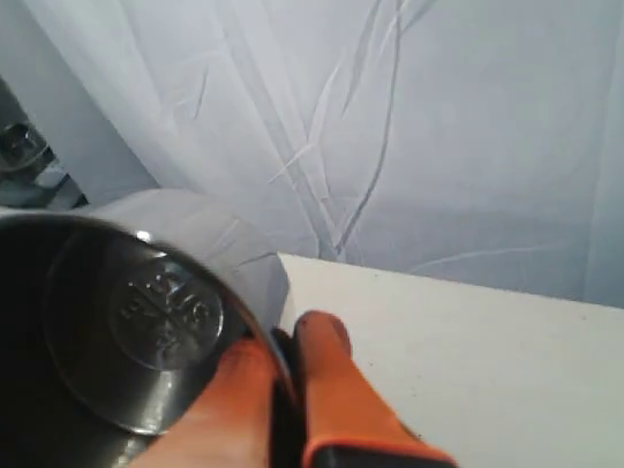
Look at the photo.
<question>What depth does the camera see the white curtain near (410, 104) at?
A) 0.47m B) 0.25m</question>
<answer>A) 0.47m</answer>
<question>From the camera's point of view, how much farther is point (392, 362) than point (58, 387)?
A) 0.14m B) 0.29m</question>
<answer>B) 0.29m</answer>
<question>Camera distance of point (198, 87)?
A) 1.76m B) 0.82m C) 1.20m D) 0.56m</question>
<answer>D) 0.56m</answer>
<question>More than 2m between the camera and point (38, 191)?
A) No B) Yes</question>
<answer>A) No</answer>
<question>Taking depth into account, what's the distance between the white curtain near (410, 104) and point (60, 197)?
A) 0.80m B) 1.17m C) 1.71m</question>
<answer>A) 0.80m</answer>
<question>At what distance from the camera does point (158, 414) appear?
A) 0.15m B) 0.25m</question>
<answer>A) 0.15m</answer>
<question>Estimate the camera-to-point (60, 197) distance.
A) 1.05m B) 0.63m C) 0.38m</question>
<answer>A) 1.05m</answer>
